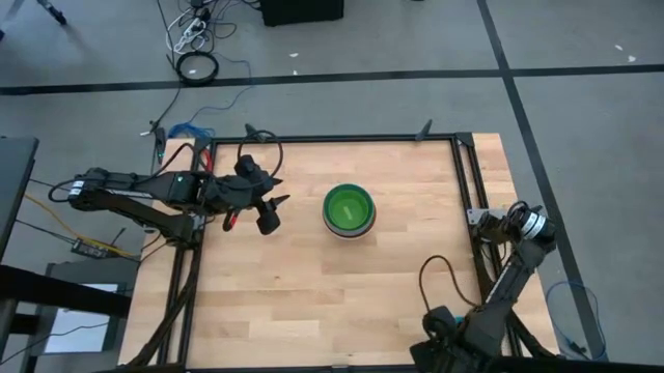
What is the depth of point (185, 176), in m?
0.65
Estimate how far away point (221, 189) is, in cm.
61.0
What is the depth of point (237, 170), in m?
0.78
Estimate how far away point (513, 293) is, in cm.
59.6
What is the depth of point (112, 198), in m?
0.76
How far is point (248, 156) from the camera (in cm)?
76.7
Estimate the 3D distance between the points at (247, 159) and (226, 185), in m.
0.16
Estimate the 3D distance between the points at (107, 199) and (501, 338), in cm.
85.6
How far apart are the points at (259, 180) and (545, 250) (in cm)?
56.1
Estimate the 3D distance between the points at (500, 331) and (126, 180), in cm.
76.0
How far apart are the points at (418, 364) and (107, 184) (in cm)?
75.2
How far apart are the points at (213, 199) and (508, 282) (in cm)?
57.2
